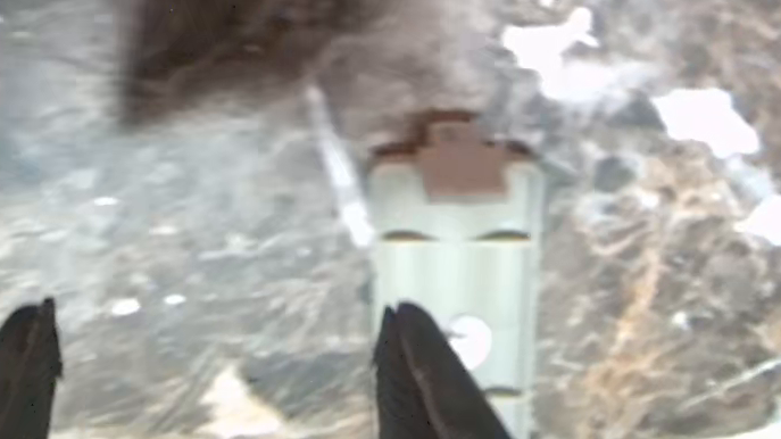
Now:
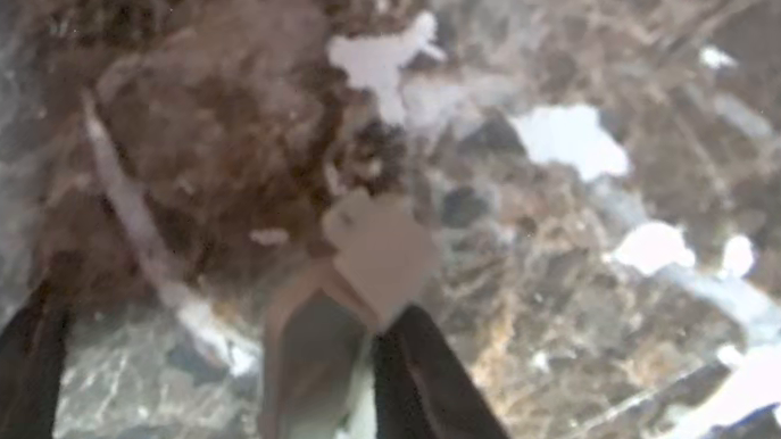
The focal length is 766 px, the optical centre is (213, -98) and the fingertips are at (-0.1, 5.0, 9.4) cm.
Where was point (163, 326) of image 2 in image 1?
[355, 264]
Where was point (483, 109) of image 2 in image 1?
[629, 90]
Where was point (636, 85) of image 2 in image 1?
[762, 75]
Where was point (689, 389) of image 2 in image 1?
out of view
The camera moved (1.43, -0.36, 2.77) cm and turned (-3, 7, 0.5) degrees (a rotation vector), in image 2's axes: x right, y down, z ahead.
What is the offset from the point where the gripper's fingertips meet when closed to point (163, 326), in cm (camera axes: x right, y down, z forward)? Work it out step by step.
Same point in image 1: (355, 264)
Lens distortion: small
Without the rotation = (355, 264) rotated by (3, -7, -0.5) degrees = (261, 210)
Disparity in y = 210 - 326 = -116 px
Pixels from centre = 210 - (-98) = 308 px
Depth = (focal length · move down - pixels from centre · move ahead) / disparity = (766 · (-0.36) - 308 · 2.77) / (-116) = (-275.76 - 853.16) / (-116) = -1128.92 / (-116) = 9.7 cm
Right of the camera ≈ -0.6 cm
Down from the camera ≈ 5.0 cm
Offset = (right, down, depth) - fingertips = (-0.6, 5.0, 9.7) - (-0.1, 5.0, 9.4) = (-0.5, 0.0, 0.3) cm
Would the fingertips close on that exact spot? yes
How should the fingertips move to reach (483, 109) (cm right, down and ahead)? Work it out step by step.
Same point in image 1: (629, 90)
Lens distortion: small
Without the rotation = (629, 90) rotated by (3, -7, -0.5) degrees = (512, 36)
Disparity in y = 36 - 109 = -73 px
Pixels from centre = 36 - (-98) = 134 px
Depth = (focal length · move down - pixels from centre · move ahead) / disparity = (766 · (-0.36) - 134 · 2.77) / (-73) = (-275.76 - 371.18) / (-73) = -646.94 / (-73) = 8.9 cm
Right of the camera ≈ 3.1 cm
Down from the camera ≈ 2.2 cm
Offset = (right, down, depth) - fingertips = (3.1, 2.2, 8.9) - (-0.1, 5.0, 9.4) = (3.2, -2.8, -0.5) cm
Would the fingertips close on that exact spot? no
